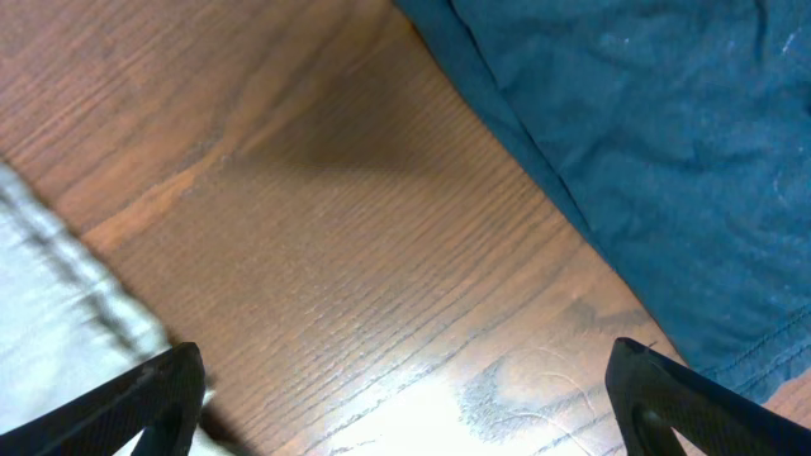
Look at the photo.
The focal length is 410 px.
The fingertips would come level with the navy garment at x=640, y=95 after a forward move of 168 mm.
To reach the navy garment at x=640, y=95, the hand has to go right.
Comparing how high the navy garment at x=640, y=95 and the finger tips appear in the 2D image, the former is higher.
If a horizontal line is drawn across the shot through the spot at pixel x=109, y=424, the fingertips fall above it.
